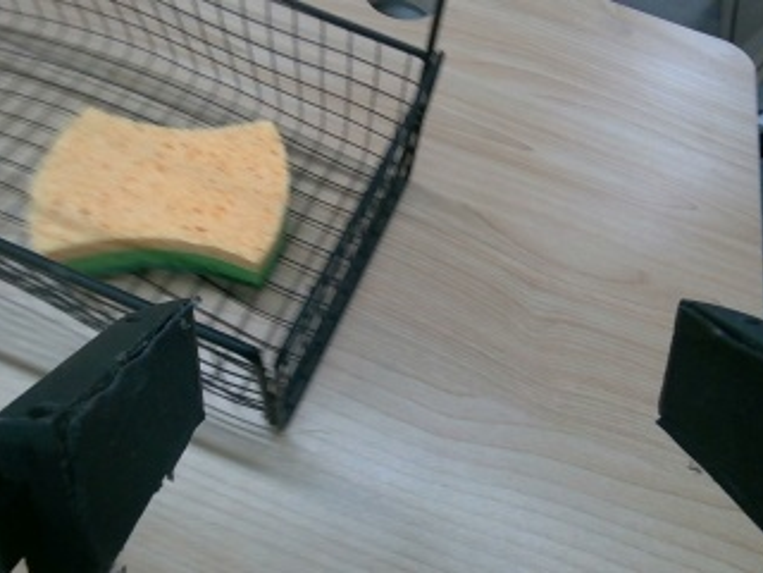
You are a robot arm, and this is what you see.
At what distance from the camera does the sponge at (160, 196) appear?
A) 20.9 centimetres
B) 9.9 centimetres
Answer: A
longest dimension the sponge at (160, 196)
A) 10.1 centimetres
B) 16.1 centimetres
C) 41.0 centimetres
D) 25.7 centimetres
Answer: A
